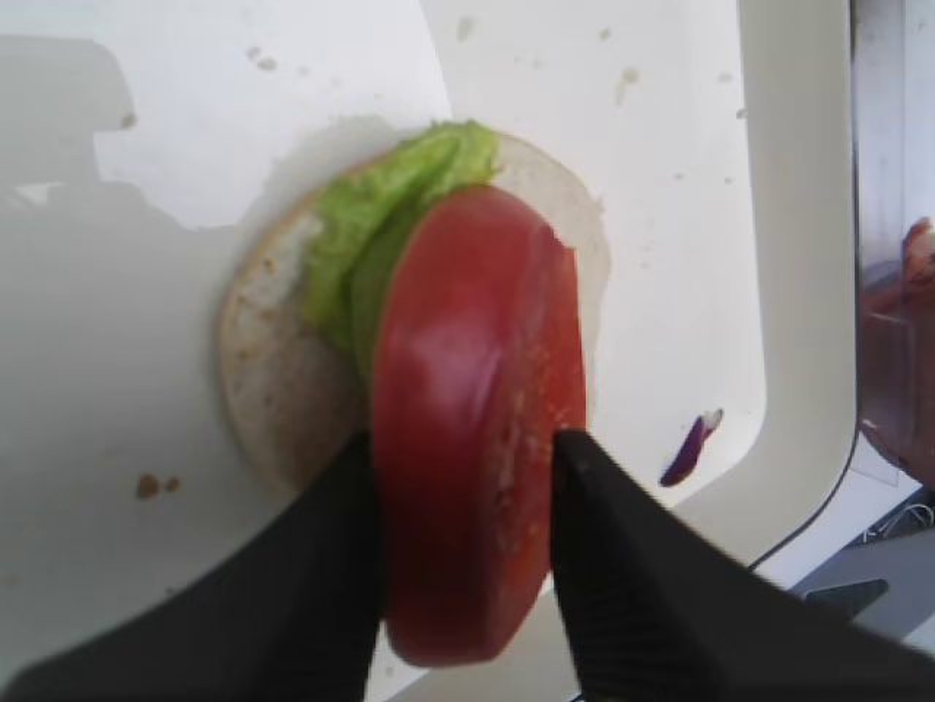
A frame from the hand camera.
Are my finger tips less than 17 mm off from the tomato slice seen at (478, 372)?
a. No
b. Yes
a.
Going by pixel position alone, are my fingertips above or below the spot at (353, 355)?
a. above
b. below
b.
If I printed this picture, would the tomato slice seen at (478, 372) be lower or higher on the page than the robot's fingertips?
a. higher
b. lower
a.
